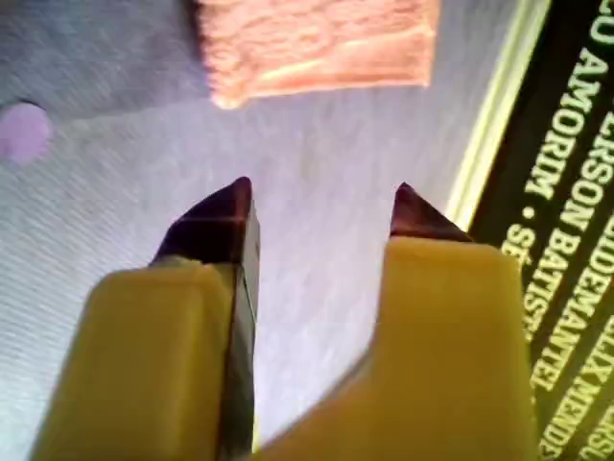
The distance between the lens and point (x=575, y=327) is 21.0in.
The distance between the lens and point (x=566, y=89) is 18.5in.
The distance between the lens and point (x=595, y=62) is 17.7in.
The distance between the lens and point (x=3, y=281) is 5.1in.
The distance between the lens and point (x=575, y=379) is 21.7in.
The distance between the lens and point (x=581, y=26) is 17.5in.
